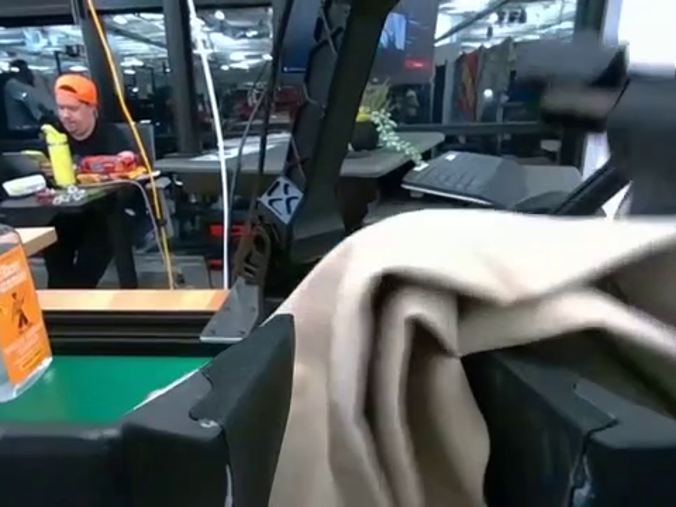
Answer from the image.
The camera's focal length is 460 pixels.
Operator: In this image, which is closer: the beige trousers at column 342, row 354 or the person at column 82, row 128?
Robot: Comparing the beige trousers at column 342, row 354 with the person at column 82, row 128, the nearer to the camera is the beige trousers.
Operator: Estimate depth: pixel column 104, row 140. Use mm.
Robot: The distance from the camera to pixel column 104, row 140 comes out to 2405 mm.
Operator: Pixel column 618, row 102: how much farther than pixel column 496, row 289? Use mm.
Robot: Depth-wise, pixel column 618, row 102 exceeds pixel column 496, row 289 by 89 mm.
